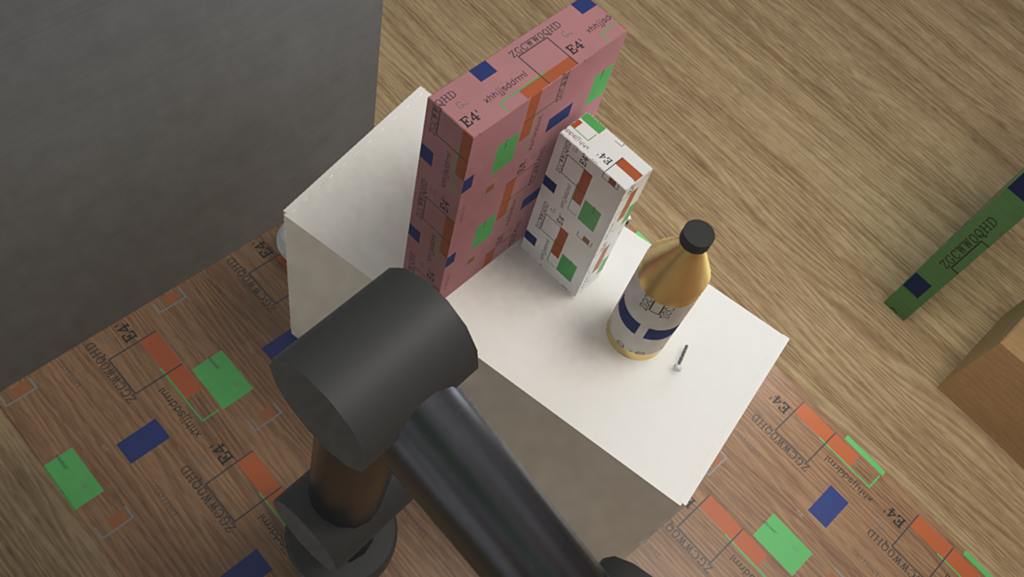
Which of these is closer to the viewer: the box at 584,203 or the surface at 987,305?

box at 584,203

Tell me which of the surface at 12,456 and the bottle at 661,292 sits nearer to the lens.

bottle at 661,292

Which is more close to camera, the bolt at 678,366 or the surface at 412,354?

surface at 412,354

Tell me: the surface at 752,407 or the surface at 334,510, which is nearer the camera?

surface at 334,510

